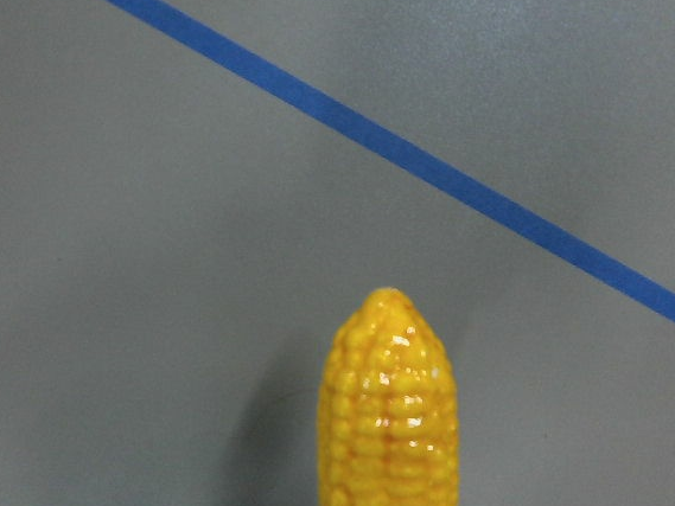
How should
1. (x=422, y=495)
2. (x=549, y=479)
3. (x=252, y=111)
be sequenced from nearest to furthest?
(x=422, y=495), (x=252, y=111), (x=549, y=479)

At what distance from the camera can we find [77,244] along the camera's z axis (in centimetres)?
21.5

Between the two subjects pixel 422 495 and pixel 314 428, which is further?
pixel 314 428

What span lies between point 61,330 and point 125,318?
1.02 inches

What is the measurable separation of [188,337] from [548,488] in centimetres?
16.4

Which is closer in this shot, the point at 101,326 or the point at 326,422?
the point at 326,422

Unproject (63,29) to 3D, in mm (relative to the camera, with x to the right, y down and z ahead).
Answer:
(-104, -85, 206)

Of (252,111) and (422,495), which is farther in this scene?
(252,111)

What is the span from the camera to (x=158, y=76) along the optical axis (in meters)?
0.21

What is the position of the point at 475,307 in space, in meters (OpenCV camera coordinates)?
(0.056, 0.022, 0.223)

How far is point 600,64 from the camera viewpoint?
0.21 m

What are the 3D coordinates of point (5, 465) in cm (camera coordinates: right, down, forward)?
(-13.6, 8.7, 22.3)

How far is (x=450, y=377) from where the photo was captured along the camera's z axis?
13.4cm

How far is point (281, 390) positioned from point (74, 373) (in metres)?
0.08

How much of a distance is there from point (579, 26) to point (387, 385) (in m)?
0.17

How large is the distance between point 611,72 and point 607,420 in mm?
142

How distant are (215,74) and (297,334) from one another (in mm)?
107

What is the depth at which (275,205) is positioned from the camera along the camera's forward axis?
21.6cm

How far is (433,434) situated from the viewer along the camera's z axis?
12.6cm

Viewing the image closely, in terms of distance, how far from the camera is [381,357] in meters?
0.13

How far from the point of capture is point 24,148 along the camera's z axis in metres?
0.21

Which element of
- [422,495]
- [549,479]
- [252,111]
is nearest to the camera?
[422,495]

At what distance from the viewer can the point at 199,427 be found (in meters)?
0.22
